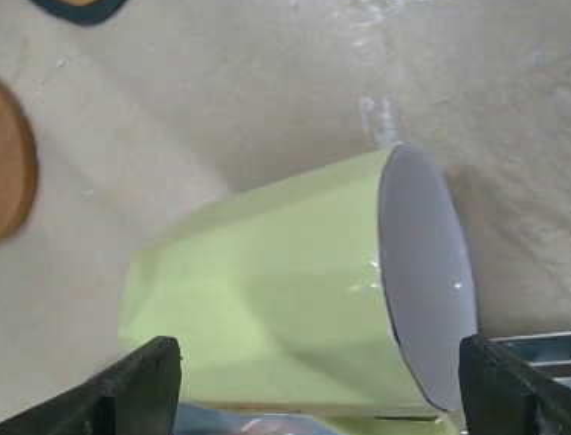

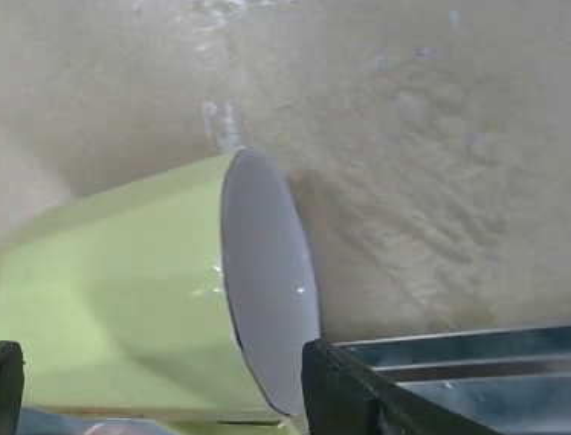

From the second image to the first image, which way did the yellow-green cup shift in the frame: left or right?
Right

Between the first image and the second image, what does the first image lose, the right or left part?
Right

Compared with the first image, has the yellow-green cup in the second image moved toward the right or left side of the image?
Left

